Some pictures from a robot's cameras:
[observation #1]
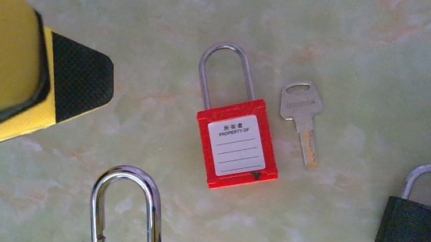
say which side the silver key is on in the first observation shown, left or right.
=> right
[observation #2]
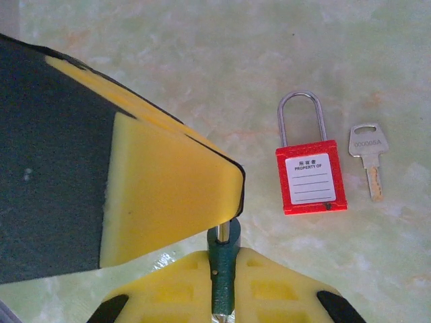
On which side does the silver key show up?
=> right
